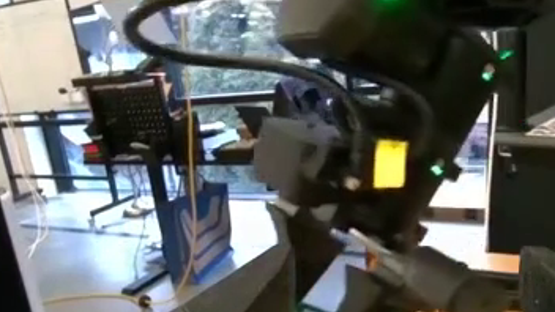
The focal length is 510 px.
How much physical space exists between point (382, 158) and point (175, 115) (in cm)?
221.1

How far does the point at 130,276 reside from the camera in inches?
123.47

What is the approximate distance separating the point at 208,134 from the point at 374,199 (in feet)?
8.234

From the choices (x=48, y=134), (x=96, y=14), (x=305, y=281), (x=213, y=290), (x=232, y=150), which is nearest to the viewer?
(x=213, y=290)

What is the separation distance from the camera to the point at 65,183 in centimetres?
454.5

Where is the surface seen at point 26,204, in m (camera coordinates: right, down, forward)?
(-2.043, 0.404, 4.479)

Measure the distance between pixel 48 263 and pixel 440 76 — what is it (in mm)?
3672

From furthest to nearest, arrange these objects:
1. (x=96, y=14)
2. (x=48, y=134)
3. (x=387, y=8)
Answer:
(x=48, y=134)
(x=96, y=14)
(x=387, y=8)

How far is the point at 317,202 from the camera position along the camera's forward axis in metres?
0.252

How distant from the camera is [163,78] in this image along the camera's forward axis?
93.00 inches

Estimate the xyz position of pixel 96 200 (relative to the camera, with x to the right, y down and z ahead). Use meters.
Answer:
(-1.500, 0.386, 4.528)

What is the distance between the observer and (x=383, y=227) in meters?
0.270

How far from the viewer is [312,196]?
245 mm

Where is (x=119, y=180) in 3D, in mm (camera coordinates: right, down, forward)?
(-1266, 205, 4352)

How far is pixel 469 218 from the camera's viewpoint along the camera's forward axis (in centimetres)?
320.8

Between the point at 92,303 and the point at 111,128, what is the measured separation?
1036 mm

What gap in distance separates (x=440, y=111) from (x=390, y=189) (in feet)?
0.165

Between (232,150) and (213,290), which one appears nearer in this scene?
(213,290)

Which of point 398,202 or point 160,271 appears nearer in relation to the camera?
point 398,202

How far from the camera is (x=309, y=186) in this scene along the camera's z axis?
0.238m

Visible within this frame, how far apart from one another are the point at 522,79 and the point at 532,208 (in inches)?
11.34

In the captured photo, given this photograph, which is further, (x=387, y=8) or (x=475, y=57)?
(x=475, y=57)

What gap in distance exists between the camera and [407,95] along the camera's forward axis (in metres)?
0.260
